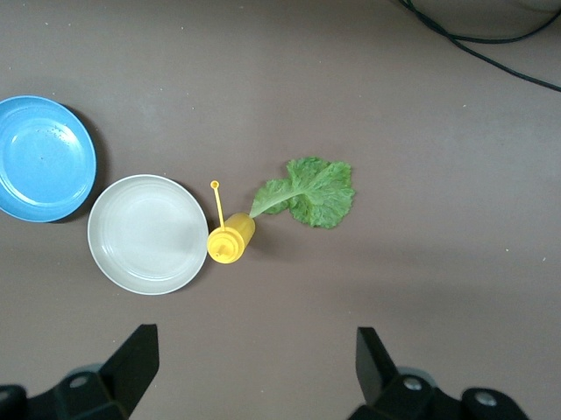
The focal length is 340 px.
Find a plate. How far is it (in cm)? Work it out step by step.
Position in the image: (47, 153)
Opposite edges: (48, 99), (48, 221)
Size in pixels = 221 − 99 = 122 px
Physical size ≈ 19.4 cm
Distance from the camera = focal length × physical size / size in pixels = 340 × 19.4 / 122 = 54.1 cm
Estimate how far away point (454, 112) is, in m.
0.537
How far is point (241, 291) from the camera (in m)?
0.582
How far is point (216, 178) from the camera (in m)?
0.558
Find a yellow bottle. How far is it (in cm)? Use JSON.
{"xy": [229, 240], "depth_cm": 41.6}
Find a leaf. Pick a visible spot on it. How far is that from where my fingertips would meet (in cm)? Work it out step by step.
Where the fingertips would meet: at (260, 334), depth ≈ 16.4 cm
Leaf: at (316, 192), depth ≈ 53.8 cm
Ahead = object depth − fingertip depth = 53.8 − 16.4 = 37.4 cm
Right of the fingertips ≈ 6.5 cm
Down from the fingertips ≈ -9.1 cm
Straight-line distance = √(ahead² + right² + down²) = √(37.4² + 6.5² + (-9.1)²) = 39.0 cm
